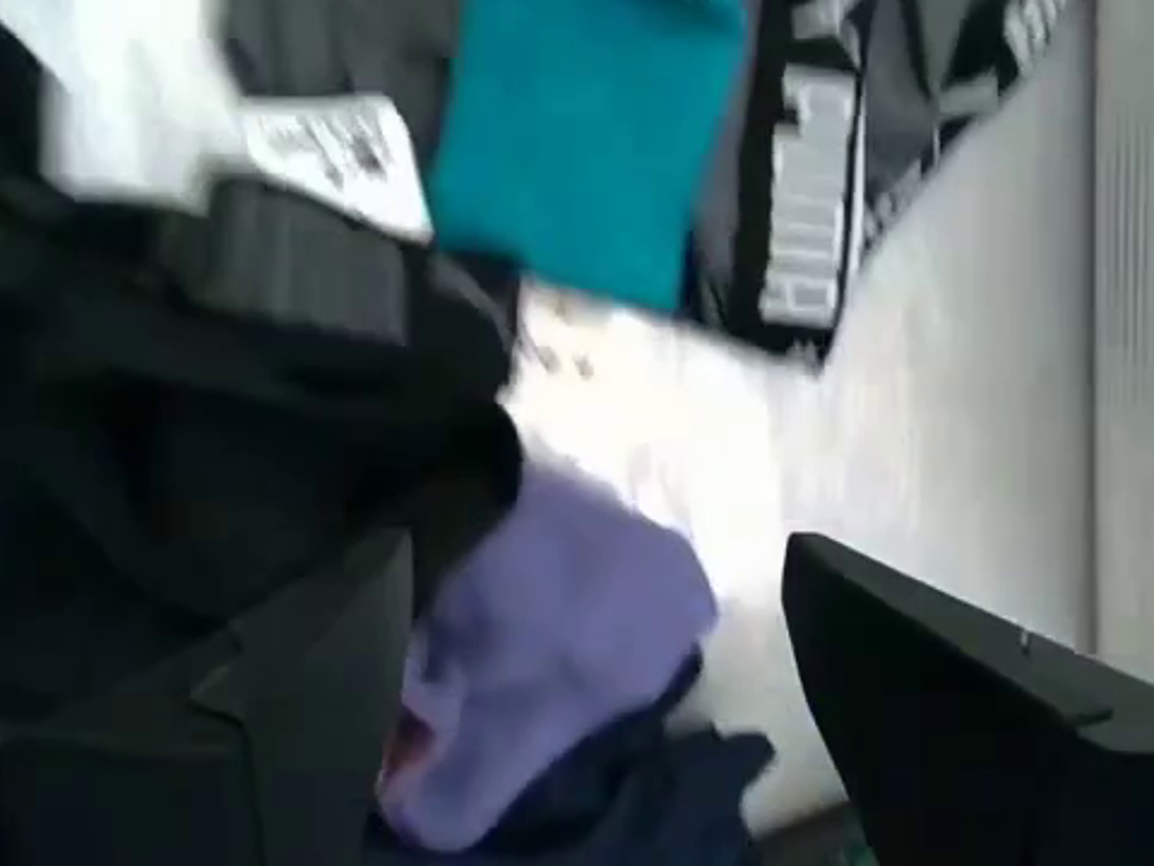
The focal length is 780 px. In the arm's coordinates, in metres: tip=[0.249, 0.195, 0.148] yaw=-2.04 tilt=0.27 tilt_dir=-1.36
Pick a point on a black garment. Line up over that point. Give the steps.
Black garment: pixel (881, 70)
Spot straight below the gripper: (509, 457)
Error right in the image ≈ 0.122 m
Error up in the image ≈ 0.102 m
Image right, in the arm's axes = (cos(yaw), sin(yaw)) = (cos(-2.04), sin(-2.04)) = (-0.452, -0.892)
Image up, in the arm's axes = (-sin(yaw), cos(yaw)) = (0.892, -0.452)
Move = error right × image right + error up × image up = 0.122 × (-0.452, -0.892) + 0.102 × (0.892, -0.452) = (0.036, -0.155) m
Target = tip + move = (0.249, 0.195) + (0.036, -0.155) = (0.285, 0.040) m
Distance to move = √(0.036² + (-0.155)²) = 0.159 m
Lined up before moving (within 0.02 m)? 0.159 ≥ 0.02, so no
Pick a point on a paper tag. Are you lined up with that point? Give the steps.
Paper tag: pixel (330, 145)
Spot straight below the gripper: (509, 457)
Error right in the image ≈ -0.039 m
Error up in the image ≈ 0.078 m
Image right, in the arm's axes = (cos(yaw), sin(yaw)) = (cos(-2.04), sin(-2.04)) = (-0.452, -0.892)
Image up, in the arm's axes = (-sin(yaw), cos(yaw)) = (0.892, -0.452)
Move = error right × image right + error up × image up = -0.039 × (-0.452, -0.892) + 0.078 × (0.892, -0.452) = (0.087, 0.000) m
Target = tip + move = (0.249, 0.195) + (0.087, 0.000) = (0.336, 0.195) m
Distance to move = √(0.087² + 0.000²) = 0.087 m
Lined up (within 0.02 m)? 0.087 ≥ 0.02, so no
